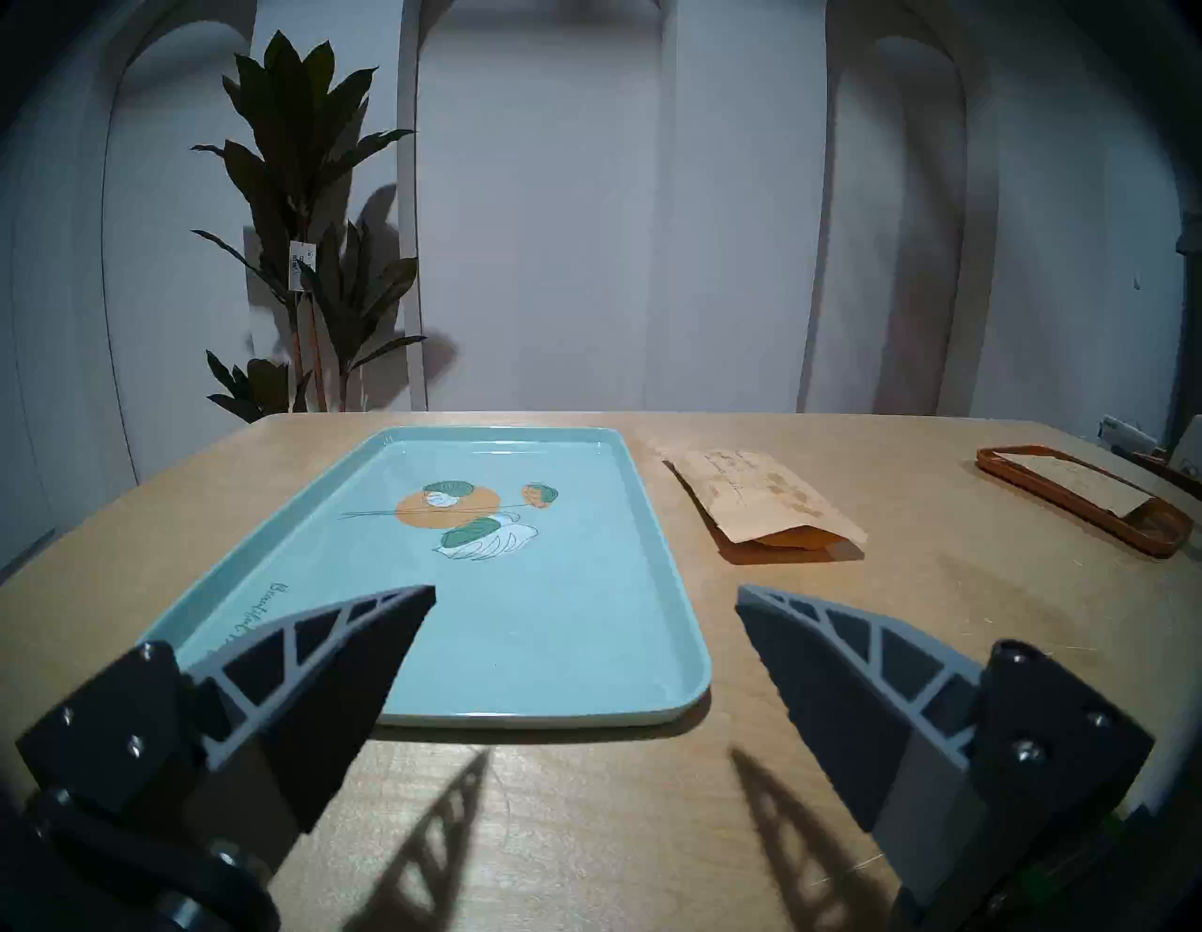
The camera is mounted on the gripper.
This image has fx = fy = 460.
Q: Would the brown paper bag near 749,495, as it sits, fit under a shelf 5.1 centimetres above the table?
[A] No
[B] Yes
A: B
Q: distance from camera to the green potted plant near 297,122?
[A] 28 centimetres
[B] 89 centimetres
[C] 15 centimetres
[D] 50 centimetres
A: B
